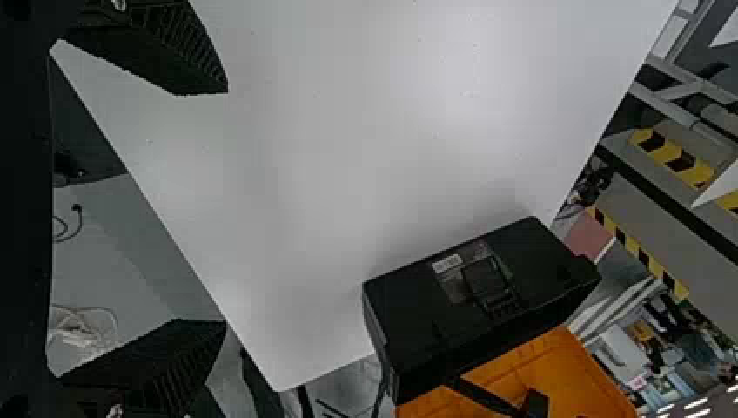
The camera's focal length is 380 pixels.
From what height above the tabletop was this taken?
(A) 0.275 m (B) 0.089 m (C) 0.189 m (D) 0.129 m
A
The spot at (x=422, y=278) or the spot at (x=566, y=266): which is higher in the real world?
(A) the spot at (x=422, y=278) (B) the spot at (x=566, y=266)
B
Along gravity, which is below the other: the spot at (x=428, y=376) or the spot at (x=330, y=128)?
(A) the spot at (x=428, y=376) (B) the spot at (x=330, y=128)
B
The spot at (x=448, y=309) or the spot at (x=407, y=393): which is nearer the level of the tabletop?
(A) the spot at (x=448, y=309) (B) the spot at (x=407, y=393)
A
